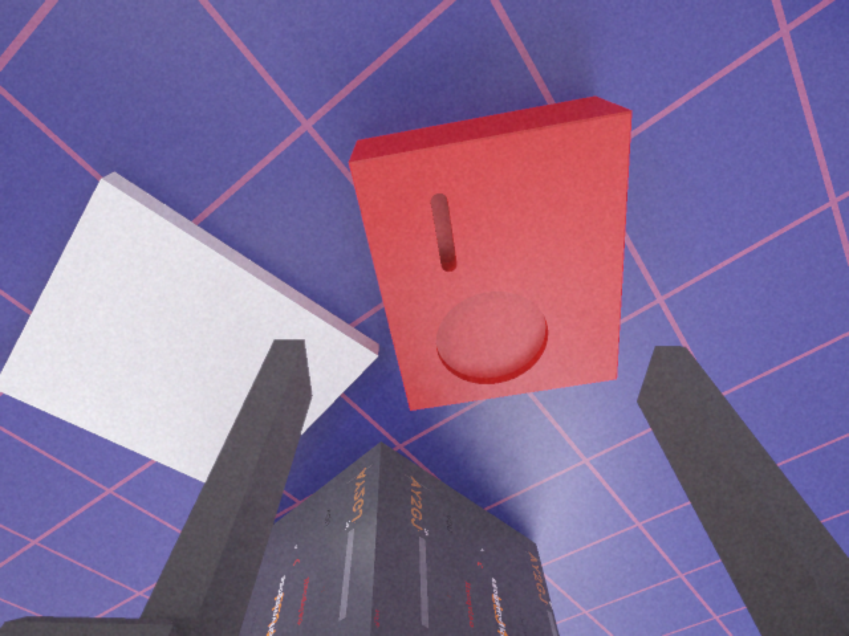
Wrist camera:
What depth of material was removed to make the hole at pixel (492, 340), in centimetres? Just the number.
0.3
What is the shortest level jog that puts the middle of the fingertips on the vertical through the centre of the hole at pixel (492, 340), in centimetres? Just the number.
2.7
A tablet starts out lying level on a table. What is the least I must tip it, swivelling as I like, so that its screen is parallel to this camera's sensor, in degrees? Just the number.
32
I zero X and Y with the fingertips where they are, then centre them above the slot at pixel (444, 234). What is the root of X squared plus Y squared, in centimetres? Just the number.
1.0
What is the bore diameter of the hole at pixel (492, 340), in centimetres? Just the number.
3.4
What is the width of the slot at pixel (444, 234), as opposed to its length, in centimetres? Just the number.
0.4
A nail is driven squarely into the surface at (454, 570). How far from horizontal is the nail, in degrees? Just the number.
0
